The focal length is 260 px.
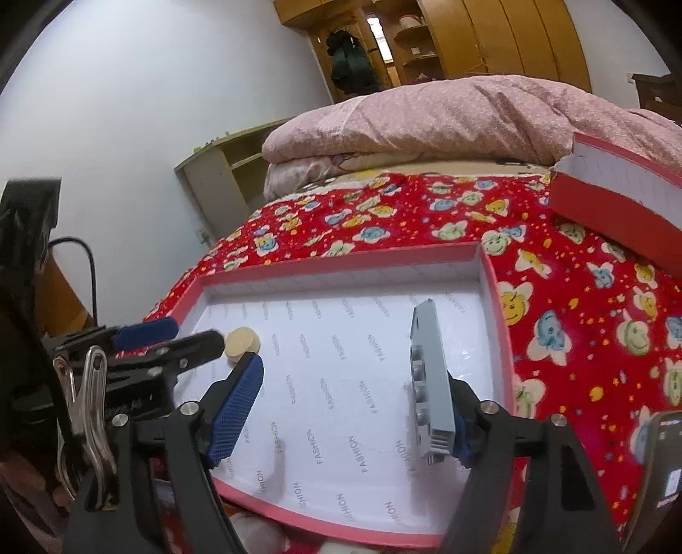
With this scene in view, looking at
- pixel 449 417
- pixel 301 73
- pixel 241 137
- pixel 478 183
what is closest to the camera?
pixel 449 417

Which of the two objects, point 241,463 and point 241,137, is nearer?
point 241,463

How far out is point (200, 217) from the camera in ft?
4.55

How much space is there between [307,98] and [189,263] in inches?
85.48

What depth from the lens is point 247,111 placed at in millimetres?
1605

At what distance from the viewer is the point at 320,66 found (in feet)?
8.04

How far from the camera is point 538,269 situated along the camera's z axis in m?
0.16

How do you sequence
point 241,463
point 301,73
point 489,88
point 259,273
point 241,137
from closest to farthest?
point 241,463 < point 259,273 < point 489,88 < point 241,137 < point 301,73

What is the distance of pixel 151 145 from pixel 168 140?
4.76 inches

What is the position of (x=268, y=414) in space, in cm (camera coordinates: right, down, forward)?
(-4.9, 8.6, 15.6)

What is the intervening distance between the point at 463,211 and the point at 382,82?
2.98 m

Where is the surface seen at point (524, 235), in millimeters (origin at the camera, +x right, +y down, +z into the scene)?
(185, -51, 214)

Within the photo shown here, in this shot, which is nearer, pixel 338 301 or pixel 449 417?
pixel 449 417

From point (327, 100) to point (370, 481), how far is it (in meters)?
3.49

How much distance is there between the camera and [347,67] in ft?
6.87

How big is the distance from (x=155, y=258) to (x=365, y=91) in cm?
271.1

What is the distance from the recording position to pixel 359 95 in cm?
246.2

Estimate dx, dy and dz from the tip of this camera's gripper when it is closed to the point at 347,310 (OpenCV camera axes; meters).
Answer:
(0.003, -0.018, 0.072)

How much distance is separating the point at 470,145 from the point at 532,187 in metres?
0.24

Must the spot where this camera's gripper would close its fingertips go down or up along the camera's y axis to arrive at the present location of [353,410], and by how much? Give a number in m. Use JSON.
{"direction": "down", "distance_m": 0.037}

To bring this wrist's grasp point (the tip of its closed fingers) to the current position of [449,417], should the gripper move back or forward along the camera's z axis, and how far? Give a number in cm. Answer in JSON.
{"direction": "back", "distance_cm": 5.7}

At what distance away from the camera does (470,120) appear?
45.0cm

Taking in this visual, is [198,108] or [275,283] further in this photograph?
[198,108]

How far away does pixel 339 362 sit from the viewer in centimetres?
17.0

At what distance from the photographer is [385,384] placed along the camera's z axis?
14.8 centimetres

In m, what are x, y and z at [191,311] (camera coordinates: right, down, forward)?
(-0.164, 0.027, 0.252)

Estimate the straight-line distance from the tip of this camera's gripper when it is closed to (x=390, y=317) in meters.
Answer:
0.07
